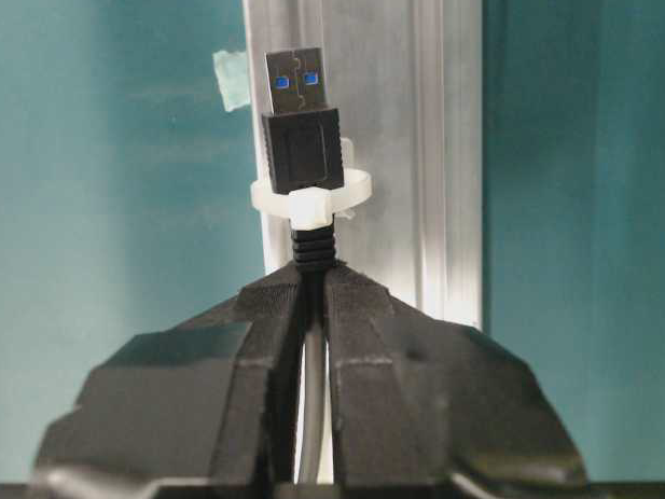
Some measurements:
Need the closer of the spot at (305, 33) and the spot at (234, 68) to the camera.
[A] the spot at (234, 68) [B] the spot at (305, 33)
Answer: B
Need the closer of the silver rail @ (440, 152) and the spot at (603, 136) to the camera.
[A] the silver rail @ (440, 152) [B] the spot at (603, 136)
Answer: A
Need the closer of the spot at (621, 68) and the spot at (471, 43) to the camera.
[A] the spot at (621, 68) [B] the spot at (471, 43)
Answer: B
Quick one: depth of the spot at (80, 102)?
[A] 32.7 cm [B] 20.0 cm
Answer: B
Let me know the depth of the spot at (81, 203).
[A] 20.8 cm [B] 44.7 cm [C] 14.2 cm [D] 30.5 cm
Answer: A
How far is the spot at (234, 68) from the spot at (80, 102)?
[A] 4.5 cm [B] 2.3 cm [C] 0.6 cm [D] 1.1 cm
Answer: A
